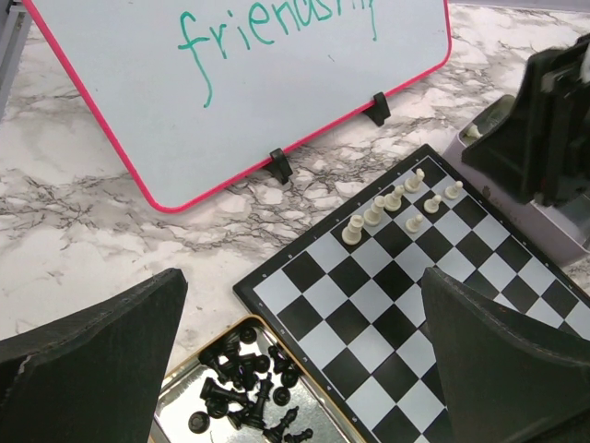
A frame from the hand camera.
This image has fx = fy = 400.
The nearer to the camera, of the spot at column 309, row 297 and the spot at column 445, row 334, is the spot at column 445, row 334.
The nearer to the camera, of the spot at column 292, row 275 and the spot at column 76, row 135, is the spot at column 292, row 275.
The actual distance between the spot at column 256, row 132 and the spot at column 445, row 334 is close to 33 centimetres.
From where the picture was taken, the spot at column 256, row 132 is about 41 centimetres away.
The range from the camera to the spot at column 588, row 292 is 42 centimetres.
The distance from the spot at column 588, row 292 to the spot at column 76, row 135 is 59 centimetres.
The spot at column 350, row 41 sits 43 centimetres from the camera.
